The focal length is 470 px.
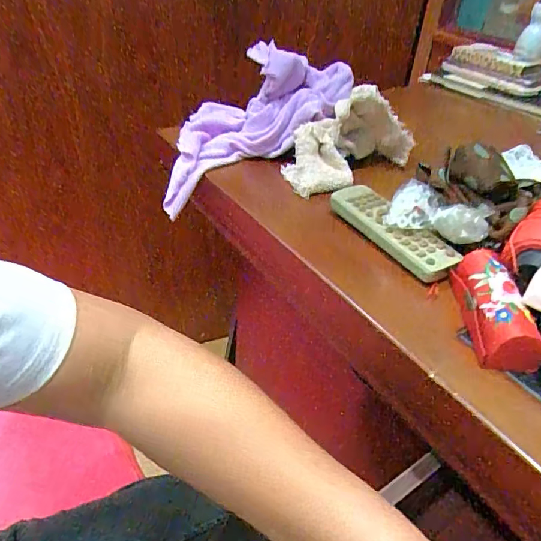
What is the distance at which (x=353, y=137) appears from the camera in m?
0.478

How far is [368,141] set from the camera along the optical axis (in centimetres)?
48.3

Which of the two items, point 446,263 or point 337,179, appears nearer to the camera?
point 446,263

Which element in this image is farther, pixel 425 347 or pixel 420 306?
pixel 420 306

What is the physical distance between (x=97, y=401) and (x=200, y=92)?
385 mm

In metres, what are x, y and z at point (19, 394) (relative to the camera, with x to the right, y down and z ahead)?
(-0.142, 0.070, 0.263)

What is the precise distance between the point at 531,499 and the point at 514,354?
0.077 m

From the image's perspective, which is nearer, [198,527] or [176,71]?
[198,527]

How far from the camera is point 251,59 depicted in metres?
0.461

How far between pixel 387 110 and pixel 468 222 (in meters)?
0.158

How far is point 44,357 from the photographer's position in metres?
0.262

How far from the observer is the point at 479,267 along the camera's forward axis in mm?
325

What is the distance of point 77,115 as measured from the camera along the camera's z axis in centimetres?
52.4

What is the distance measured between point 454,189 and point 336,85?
198 millimetres

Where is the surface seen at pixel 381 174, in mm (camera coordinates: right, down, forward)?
(118, -102, 495)

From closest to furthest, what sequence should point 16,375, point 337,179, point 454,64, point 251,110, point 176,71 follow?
1. point 16,375
2. point 337,179
3. point 251,110
4. point 176,71
5. point 454,64

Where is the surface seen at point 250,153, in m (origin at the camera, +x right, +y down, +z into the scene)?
(-0.021, -0.124, 0.492)

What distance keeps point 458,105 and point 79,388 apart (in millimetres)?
690

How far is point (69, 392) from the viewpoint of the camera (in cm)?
29.0

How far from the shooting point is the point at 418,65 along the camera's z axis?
1.001 metres

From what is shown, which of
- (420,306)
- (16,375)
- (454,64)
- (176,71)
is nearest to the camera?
(16,375)

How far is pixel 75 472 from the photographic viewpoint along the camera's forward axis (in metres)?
0.981

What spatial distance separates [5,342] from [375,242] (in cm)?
27.0
